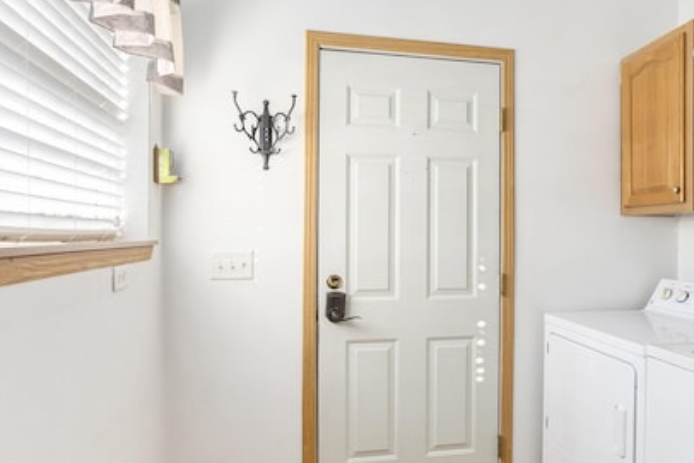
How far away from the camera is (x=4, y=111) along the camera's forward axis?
122cm

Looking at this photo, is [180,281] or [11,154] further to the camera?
[180,281]

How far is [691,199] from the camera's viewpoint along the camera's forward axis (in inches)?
78.6

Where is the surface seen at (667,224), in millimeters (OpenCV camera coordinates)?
(1577, -35, 2531)

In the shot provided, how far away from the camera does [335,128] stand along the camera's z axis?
242 centimetres

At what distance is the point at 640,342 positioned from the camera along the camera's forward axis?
1.72m

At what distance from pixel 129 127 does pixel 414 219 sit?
117 centimetres

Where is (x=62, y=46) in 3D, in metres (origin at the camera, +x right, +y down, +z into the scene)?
(-0.73, -0.47, 1.56)

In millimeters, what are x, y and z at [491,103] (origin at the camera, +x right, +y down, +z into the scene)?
(666, -582, 2485)

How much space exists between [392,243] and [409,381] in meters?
0.63

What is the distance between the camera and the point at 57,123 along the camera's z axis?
1525 mm

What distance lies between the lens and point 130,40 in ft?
5.39

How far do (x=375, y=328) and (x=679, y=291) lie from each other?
139cm

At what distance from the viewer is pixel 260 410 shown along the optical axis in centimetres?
235

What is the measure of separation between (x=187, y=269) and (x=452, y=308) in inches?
45.4

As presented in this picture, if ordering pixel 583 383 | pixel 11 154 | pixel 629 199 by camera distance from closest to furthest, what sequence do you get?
pixel 11 154 → pixel 583 383 → pixel 629 199

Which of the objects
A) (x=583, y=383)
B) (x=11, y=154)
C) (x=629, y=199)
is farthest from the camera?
(x=629, y=199)

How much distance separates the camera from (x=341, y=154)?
2.42 meters

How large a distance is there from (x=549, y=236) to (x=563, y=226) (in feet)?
0.28

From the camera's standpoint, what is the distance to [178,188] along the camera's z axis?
2.36 meters

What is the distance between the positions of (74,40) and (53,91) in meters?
0.23

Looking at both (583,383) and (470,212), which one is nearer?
(583,383)
